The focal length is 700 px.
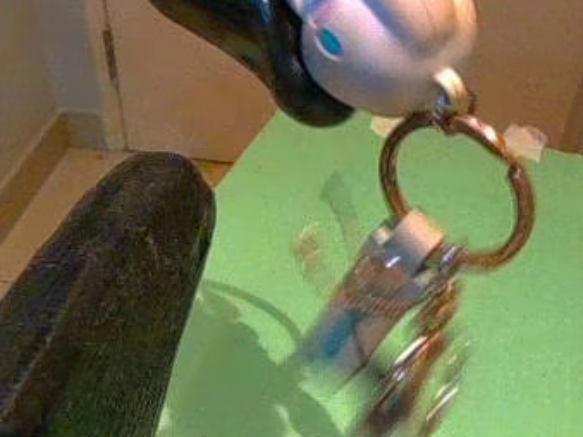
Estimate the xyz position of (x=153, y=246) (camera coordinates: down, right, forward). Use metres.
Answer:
(0.003, -0.015, 0.081)

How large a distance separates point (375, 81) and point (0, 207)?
3.826ft

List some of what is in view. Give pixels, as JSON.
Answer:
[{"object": "key ring", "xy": [454, 190]}]

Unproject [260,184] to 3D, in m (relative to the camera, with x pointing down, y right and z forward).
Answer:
(-0.029, -0.025, 0.585)

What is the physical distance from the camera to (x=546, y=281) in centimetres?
50.0

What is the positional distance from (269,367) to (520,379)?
156 mm

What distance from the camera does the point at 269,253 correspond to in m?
0.517

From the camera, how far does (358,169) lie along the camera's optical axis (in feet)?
1.991

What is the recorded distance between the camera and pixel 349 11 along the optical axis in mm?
93

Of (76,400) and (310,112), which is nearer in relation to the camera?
(76,400)

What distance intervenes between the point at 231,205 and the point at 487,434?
264 mm

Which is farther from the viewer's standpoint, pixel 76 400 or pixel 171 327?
pixel 171 327

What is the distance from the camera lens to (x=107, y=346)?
7.0cm

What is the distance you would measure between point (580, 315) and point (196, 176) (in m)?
0.440

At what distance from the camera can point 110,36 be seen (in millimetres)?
1163

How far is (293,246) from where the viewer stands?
524mm

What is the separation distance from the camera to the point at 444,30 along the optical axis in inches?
3.55

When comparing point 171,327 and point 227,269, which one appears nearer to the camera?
point 171,327
